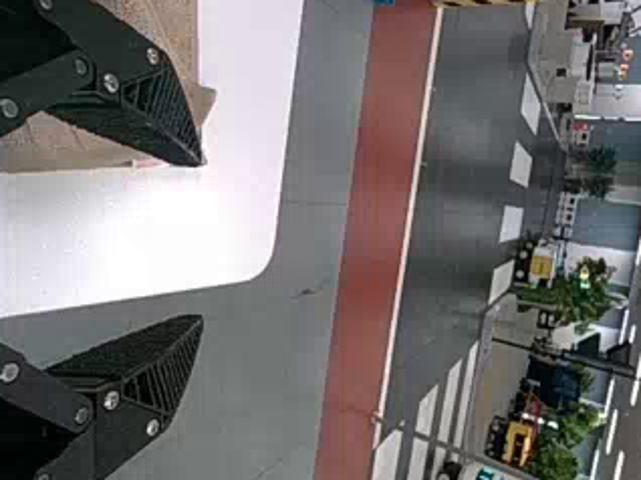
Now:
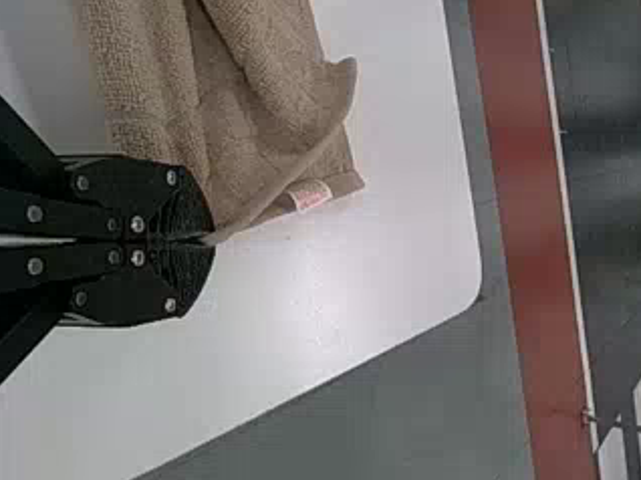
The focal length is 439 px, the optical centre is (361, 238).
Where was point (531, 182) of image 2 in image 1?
[383, 200]
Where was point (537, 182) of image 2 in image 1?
[389, 201]
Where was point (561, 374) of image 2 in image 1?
[363, 376]
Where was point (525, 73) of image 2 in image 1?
[405, 101]
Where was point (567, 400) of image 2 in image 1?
[363, 400]
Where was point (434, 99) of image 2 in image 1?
[272, 92]
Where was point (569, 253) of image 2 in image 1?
[399, 271]
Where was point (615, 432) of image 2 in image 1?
[396, 434]
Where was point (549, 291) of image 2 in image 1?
[373, 300]
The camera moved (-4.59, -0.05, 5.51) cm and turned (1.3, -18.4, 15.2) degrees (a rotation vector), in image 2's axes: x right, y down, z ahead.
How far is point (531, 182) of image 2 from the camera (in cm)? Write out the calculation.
Match in image 1: (383, 200)
Lens distortion: small
Corrected for the turn = (383, 200) rotated by (-1.3, 18.4, -15.2) degrees = (519, 183)
Disparity in x = 519 - 531 = -12 px
Pixels from centre = 519 - 361 = 158 px
Depth = (focal length × move right - pixels from centre × move ahead) / disparity = (439 × (-4.59) - 158 × 5.51) / (-12) = (-2015.01 - 870.58) / (-12) = -2885.59 / (-12) = 240.5 cm
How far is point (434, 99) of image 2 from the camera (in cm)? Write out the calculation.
Match in image 1: (272, 92)
Lens distortion: small
Corrected for the turn = (272, 92) rotated by (-1.3, 18.4, -15.2) degrees = (380, 116)
Disparity in x = 380 - 434 = -54 px
Pixels from centre = 380 - 361 = 19 px
Depth = (focal length × move right - pixels from centre × move ahead) / disparity = (439 × (-4.59) - 19 × 5.51) / (-54) = (-2015.01 - 104.69) / (-54) = -2119.7 / (-54) = 39.3 cm
